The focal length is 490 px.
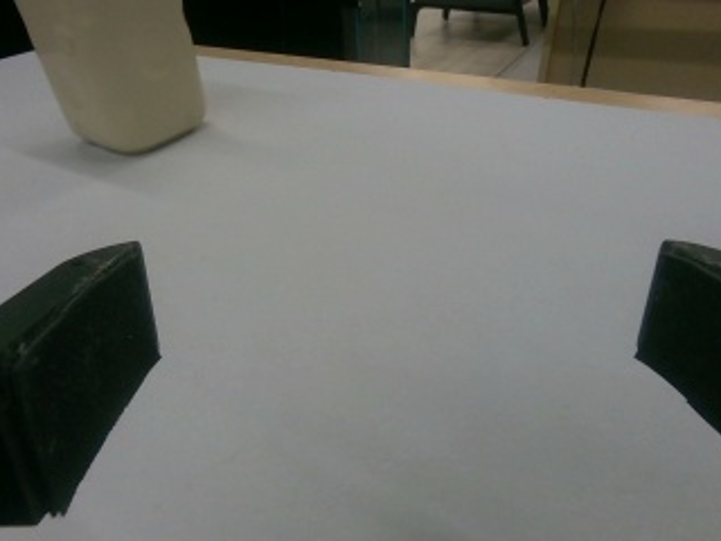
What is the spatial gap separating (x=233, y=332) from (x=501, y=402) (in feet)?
0.351

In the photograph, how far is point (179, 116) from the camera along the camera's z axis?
0.348 meters

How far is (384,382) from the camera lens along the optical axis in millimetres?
176

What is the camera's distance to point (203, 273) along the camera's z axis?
0.232m

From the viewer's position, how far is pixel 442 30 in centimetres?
355.6

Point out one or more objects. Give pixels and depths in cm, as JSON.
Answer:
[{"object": "cup", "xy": [116, 71], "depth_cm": 30.3}]

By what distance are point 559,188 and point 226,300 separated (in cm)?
19.1

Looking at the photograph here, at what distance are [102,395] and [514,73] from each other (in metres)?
2.947

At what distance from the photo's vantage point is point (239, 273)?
23.0 cm

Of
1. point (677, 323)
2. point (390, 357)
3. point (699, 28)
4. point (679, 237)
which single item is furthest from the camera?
point (699, 28)

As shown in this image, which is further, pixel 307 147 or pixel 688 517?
pixel 307 147

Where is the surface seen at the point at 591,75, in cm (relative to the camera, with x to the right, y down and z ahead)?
(67.5, -57.0, 142.0)

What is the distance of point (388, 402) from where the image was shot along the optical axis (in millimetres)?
168

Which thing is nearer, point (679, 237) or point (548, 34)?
point (679, 237)

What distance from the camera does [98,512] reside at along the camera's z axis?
14.4 centimetres

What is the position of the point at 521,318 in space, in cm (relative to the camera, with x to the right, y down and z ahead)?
(6.5, 1.9, 19.6)

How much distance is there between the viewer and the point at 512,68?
8.904 ft

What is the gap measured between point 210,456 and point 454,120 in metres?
0.294
